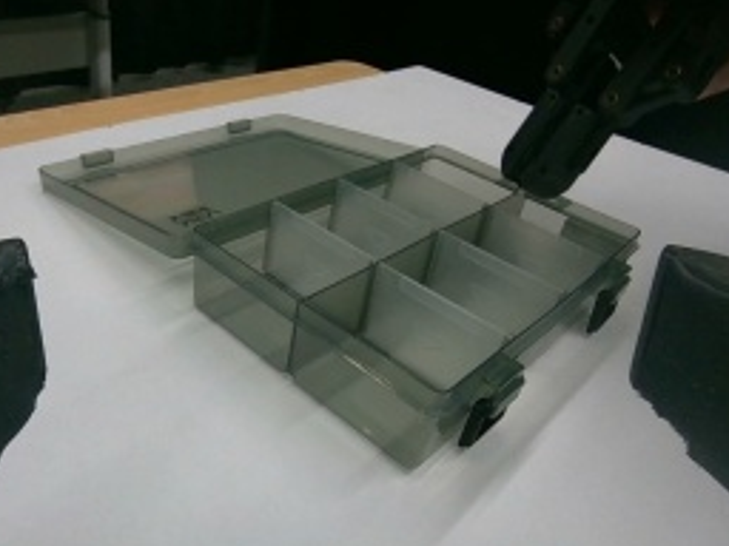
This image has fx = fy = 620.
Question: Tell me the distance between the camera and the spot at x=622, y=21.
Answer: 270 mm

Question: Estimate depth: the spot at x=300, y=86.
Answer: 636 mm

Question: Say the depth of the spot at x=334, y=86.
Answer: 607 mm

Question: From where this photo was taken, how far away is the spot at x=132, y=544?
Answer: 178 mm

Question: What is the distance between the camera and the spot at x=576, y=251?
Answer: 313 mm

